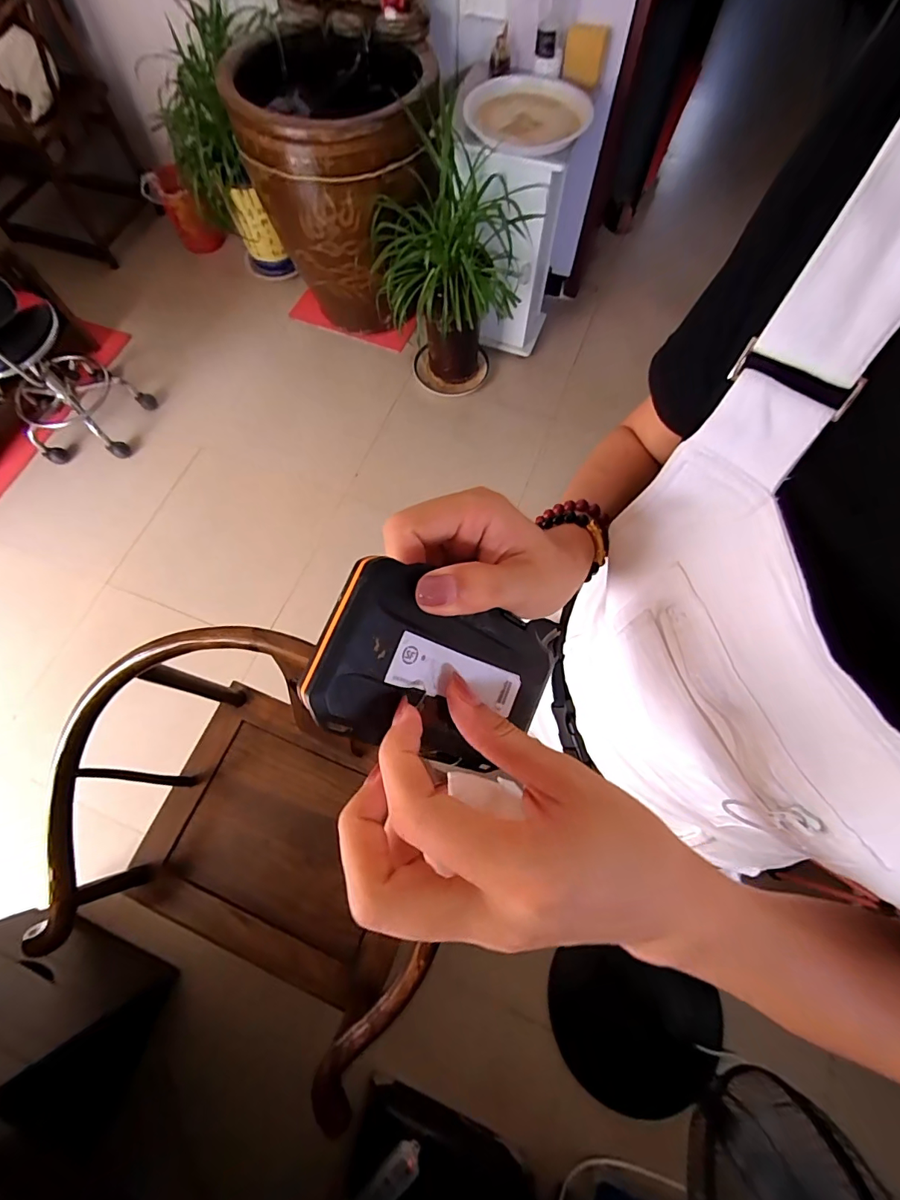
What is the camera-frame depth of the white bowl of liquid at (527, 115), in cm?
124.3
